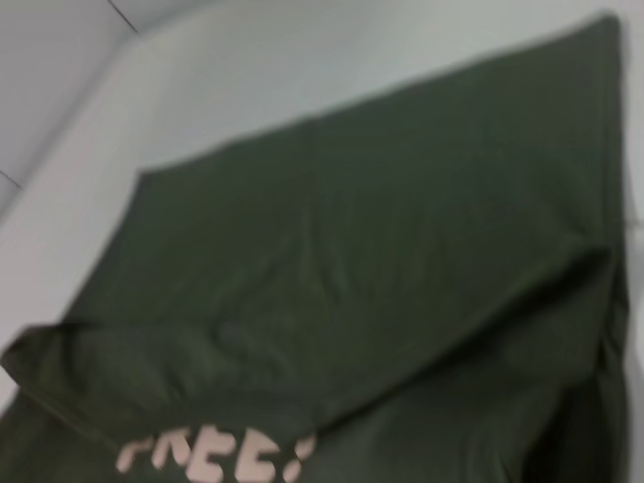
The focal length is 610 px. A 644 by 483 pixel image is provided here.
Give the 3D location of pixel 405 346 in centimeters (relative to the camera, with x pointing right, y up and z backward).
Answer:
(4.6, -6.2, -36.2)

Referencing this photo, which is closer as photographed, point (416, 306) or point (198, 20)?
point (416, 306)

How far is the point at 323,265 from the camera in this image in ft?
1.473

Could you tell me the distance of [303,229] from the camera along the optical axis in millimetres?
491

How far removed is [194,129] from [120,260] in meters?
0.197

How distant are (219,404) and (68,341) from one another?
226mm

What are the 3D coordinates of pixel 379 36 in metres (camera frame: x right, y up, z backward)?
(0.054, 0.214, -0.636)

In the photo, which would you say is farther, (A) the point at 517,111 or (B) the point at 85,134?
(B) the point at 85,134

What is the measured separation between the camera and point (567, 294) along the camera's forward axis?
326 millimetres

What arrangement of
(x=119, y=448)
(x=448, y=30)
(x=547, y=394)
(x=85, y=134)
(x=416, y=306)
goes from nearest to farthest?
1. (x=547, y=394)
2. (x=416, y=306)
3. (x=119, y=448)
4. (x=448, y=30)
5. (x=85, y=134)

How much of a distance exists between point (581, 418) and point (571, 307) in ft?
0.196

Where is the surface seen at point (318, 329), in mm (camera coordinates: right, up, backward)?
(-6, -58, -410)

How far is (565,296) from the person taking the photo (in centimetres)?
32.6

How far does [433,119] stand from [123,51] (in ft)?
2.602

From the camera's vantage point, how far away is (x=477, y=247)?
38.3 centimetres

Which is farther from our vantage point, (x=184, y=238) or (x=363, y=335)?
(x=184, y=238)

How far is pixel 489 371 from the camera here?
1.054 ft

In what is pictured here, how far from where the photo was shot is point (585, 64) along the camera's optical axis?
440 millimetres

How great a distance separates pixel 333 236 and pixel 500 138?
0.141 meters

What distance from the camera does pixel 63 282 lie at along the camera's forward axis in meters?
0.664

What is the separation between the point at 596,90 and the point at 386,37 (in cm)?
26.3

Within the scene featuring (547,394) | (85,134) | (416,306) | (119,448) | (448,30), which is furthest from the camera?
(85,134)

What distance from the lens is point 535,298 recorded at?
33.5cm
